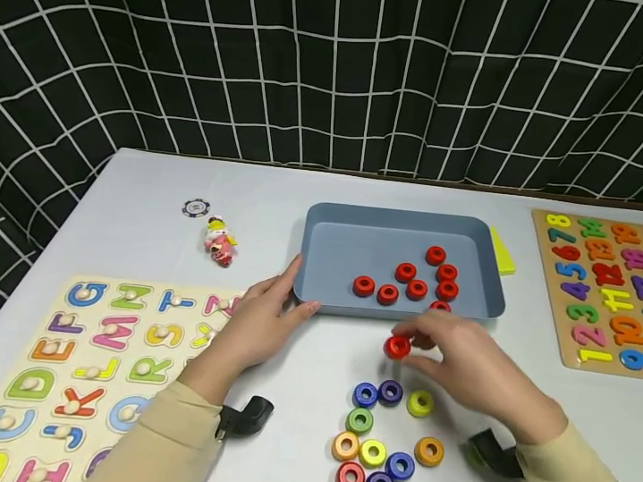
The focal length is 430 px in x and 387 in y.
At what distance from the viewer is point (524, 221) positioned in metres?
0.66

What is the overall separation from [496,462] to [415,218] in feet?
1.23

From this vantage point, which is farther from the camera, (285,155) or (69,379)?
(285,155)

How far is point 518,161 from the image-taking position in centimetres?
65.5

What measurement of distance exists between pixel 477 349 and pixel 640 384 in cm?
29.1

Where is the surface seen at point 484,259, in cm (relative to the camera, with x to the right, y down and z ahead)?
(24.0, 3.1, 60.7)

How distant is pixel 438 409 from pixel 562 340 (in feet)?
0.65

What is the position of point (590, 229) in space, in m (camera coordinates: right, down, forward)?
(0.435, -0.020, 0.648)

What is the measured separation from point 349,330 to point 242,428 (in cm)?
17.2

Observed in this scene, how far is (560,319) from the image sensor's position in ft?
1.79

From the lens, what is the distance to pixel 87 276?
1.859ft

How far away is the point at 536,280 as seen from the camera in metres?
0.59

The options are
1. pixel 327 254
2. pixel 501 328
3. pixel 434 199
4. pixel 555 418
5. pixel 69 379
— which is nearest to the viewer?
pixel 555 418

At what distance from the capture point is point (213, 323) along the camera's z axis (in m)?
0.53

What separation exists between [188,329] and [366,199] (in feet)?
1.10

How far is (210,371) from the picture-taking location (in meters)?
0.42

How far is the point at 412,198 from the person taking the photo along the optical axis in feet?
2.25

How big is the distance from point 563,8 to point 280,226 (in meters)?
0.48

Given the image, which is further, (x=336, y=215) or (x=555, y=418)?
(x=336, y=215)

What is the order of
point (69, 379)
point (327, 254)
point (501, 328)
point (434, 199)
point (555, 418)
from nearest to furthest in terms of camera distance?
point (555, 418) < point (69, 379) < point (501, 328) < point (327, 254) < point (434, 199)

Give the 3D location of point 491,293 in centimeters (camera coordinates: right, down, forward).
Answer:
(23.6, 8.1, 57.2)

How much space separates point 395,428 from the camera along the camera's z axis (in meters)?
0.46

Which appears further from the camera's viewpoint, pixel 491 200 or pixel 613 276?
pixel 491 200
